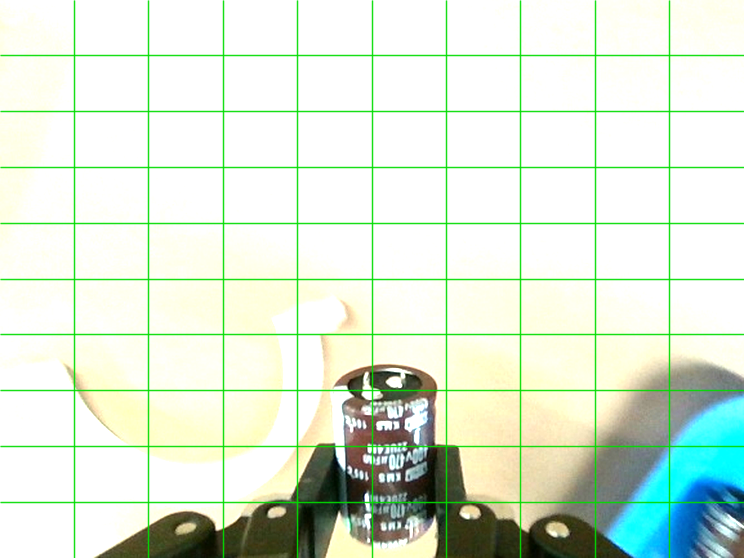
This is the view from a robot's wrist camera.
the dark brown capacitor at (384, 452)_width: 0.029 meters.
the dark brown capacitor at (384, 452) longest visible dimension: 0.054 meters.
